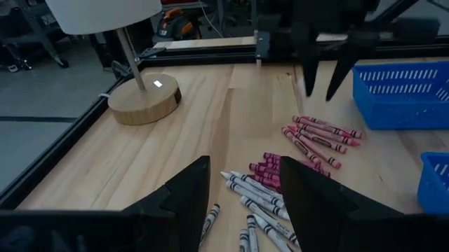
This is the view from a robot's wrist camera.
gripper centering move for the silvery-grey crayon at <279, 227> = right by 4.6 cm / down by 12.4 cm
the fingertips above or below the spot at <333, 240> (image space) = above
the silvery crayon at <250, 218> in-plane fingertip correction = right by 1.6 cm / down by 12.5 cm
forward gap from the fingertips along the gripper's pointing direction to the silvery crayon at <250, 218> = 10.7 cm
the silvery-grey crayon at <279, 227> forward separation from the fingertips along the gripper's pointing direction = 9.2 cm
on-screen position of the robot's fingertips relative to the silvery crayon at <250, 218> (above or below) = above
